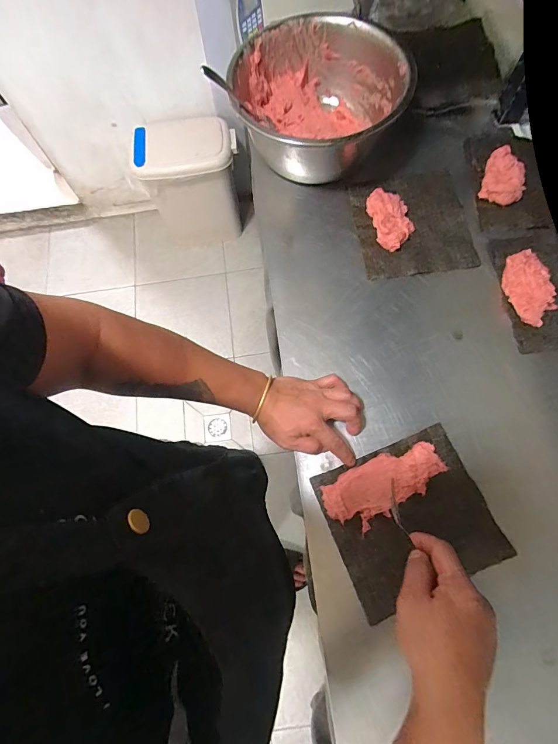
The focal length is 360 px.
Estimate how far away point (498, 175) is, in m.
0.59
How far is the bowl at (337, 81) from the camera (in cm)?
61.3
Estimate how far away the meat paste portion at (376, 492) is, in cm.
47.3
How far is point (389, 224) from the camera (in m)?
0.58
